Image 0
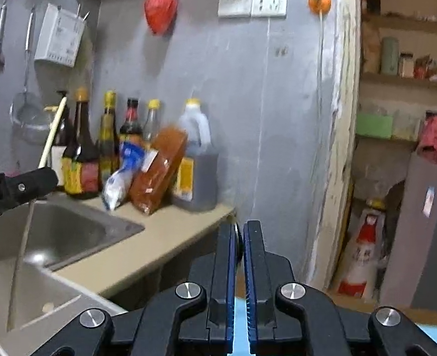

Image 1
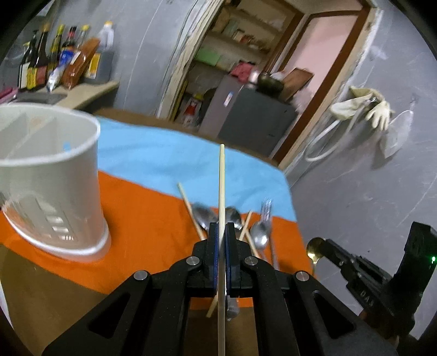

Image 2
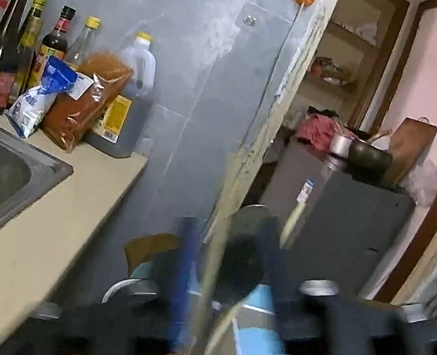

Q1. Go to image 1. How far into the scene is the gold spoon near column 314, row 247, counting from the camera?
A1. 17.8 cm

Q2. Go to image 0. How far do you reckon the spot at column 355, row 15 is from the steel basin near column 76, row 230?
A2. 79.7 cm

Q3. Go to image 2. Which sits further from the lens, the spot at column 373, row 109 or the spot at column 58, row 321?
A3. the spot at column 373, row 109

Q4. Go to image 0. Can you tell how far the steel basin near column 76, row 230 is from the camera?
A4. 63.7 cm

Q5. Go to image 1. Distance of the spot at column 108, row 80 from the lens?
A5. 46.0 cm

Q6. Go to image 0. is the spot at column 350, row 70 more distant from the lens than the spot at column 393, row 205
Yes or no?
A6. no

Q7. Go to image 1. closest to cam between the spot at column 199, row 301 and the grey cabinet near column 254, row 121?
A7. the spot at column 199, row 301

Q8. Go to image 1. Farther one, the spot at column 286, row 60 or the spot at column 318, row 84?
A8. the spot at column 286, row 60

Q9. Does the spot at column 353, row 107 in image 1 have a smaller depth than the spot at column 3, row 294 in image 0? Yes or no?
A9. no

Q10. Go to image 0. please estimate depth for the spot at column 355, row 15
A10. 57.4 cm

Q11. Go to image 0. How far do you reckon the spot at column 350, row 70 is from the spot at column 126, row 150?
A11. 55.8 cm

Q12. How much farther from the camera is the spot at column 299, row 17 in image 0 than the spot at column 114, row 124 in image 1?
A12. 34.4 cm

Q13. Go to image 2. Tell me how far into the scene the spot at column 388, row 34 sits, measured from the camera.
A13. 178.2 cm

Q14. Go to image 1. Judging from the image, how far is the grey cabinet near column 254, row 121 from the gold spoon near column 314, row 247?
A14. 105.1 cm

